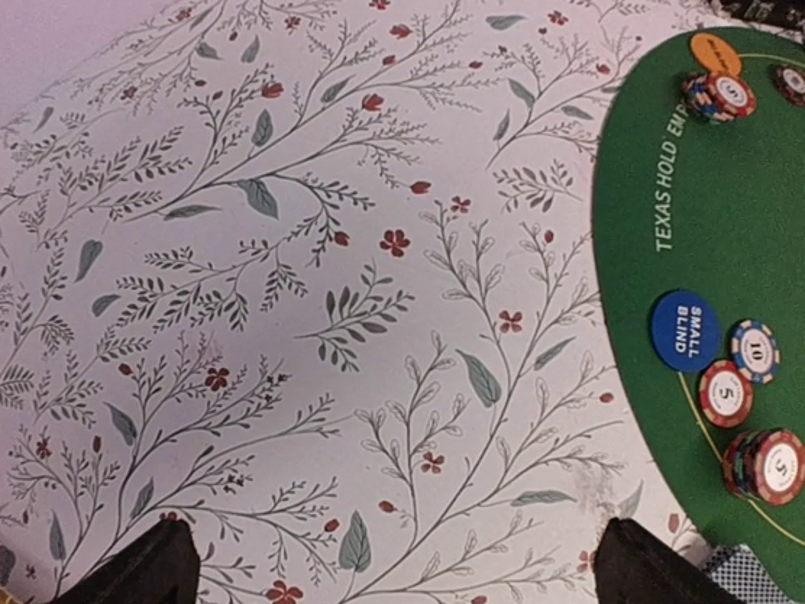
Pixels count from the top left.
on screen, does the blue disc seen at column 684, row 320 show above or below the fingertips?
Above
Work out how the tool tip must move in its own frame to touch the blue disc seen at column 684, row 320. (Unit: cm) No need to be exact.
Right by 17 centimetres / down by 3 centimetres / forward by 16 centimetres
